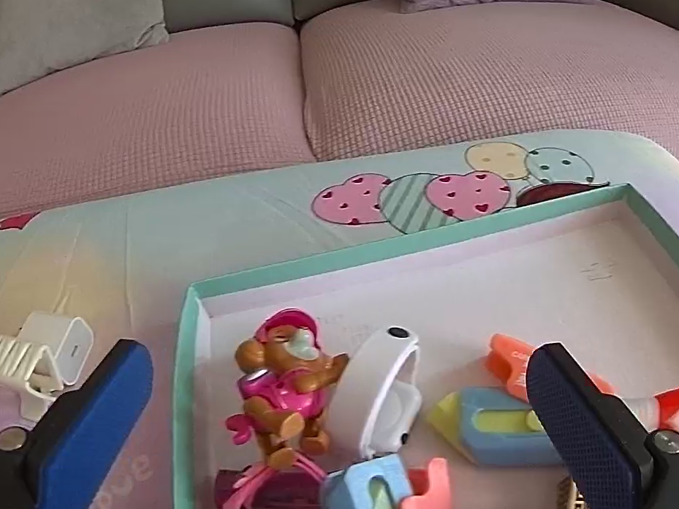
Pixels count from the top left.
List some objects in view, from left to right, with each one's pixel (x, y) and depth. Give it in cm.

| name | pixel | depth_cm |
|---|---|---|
| brown bear figurine | [285, 381] | 17.9 |
| white toy watch | [376, 402] | 16.3 |

